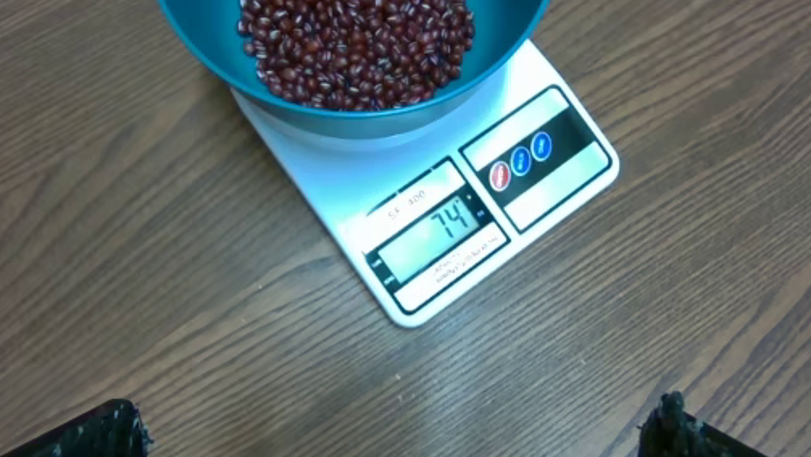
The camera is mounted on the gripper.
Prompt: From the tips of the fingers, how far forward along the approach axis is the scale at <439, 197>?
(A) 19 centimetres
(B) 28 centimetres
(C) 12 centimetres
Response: A

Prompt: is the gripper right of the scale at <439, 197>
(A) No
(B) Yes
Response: A

